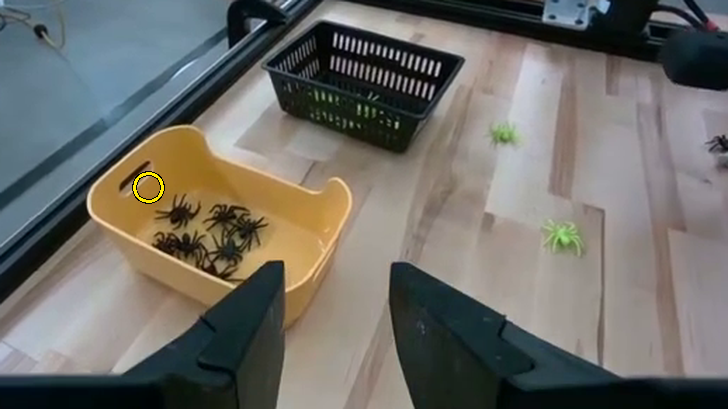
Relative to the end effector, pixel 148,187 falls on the left.
